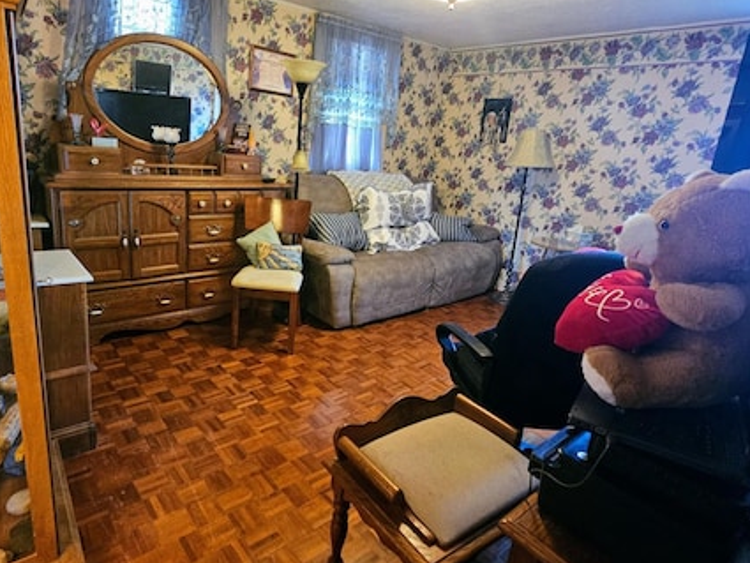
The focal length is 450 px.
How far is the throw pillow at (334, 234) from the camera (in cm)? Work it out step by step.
Edge pixels: (309, 234), (365, 234)
Actual size ≈ 41.1 cm
Apparent size = 365 − 309 = 56 px
Distance from the camera = focal length × actual size ÷ apparent size = 450 × 41.1 ÷ 56 = 330.3 cm
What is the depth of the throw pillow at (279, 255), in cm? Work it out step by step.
Edge pixels: (255, 255), (301, 259)
Actual size ≈ 28.8 cm
Apparent size = √((301 − 255)² + (259 − 255)²) = 46 px
Distance from the camera = focal length × actual size ÷ apparent size = 450 × 28.8 ÷ 46 = 281.7 cm
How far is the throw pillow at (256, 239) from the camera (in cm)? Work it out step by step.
Edge pixels: (244, 253), (278, 234)
Actual size ≈ 25.0 cm
Apparent size = √((278 − 244)² + (253 − 234)²) = 39 px
Distance from the camera = focal length × actual size ÷ apparent size = 450 × 25.0 ÷ 39 = 288.5 cm
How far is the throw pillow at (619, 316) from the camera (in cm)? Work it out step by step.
Edge pixels: (555, 325), (669, 325)
Actual size ≈ 17.4 cm
Apparent size = 669 − 555 = 114 px
Distance from the camera = focal length × actual size ÷ apparent size = 450 × 17.4 ÷ 114 = 68.7 cm
